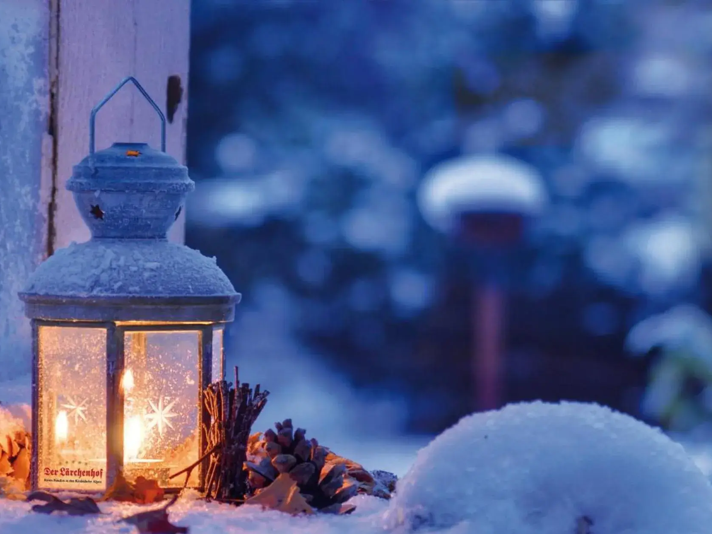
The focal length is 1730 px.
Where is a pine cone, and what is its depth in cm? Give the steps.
Location: (299, 466)
Endpoints: (247, 442), (354, 493)
Span in pixels = sqrt((354 - 247)^2 + (493 - 442)^2) = 119 px
True span ≈ 8.2 cm
Depth = focal length * true span / span in pixels = 1730 * 8.2 / 119 = 119.2 cm
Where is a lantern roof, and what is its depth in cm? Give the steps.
Location: (130, 244)
Endpoints: (118, 86), (136, 320)
Span in pixels = sqrt((136 - 118)^2 + (320 - 86)^2) = 235 px
True span ≈ 16.0 cm
Depth = focal length * true span / span in pixels = 1730 * 16.0 / 235 = 117.8 cm
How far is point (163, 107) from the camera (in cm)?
144.3
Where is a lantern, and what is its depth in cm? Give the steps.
Location: (125, 327)
Endpoints: (104, 488), (143, 89)
Span in pixels = sqrt((143 - 104)^2 + (488 - 89)^2) = 401 px
True span ≈ 27.5 cm
Depth = focal length * true span / span in pixels = 1730 * 27.5 / 401 = 118.6 cm
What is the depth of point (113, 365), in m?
1.159
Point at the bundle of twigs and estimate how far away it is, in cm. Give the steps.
Location: (225, 438)
Endpoints: (213, 499), (239, 369)
Span in pixels = sqrt((239 - 213)^2 + (499 - 369)^2) = 133 px
True span ≈ 9.1 cm
Depth = focal length * true span / span in pixels = 1730 * 9.1 / 133 = 118.4 cm
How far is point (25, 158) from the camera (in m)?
1.369
